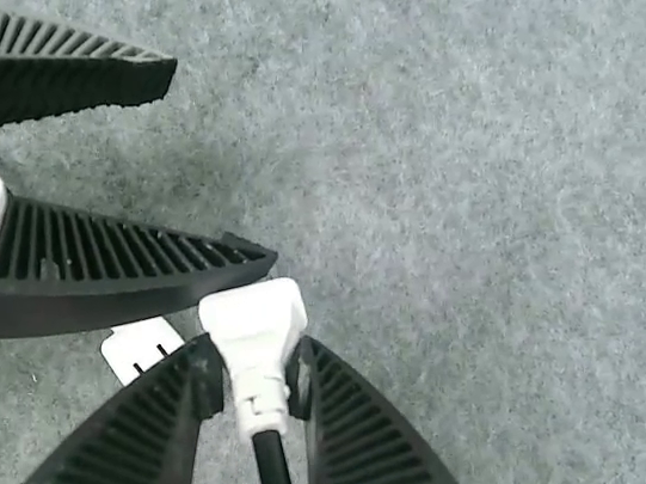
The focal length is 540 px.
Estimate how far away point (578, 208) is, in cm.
30.4
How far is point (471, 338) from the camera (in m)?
0.28
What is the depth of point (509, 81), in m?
0.30
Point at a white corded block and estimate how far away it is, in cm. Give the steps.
Pixel: (256, 323)
Edges: (246, 287), (282, 434)
Size in the image = sqrt((282 - 246)**2 + (434 - 287)**2) = 151 px
True size ~ 3.3 cm
Depth = focal length * true size / size in the image = 540 * 3.3 / 151 = 11.8 cm
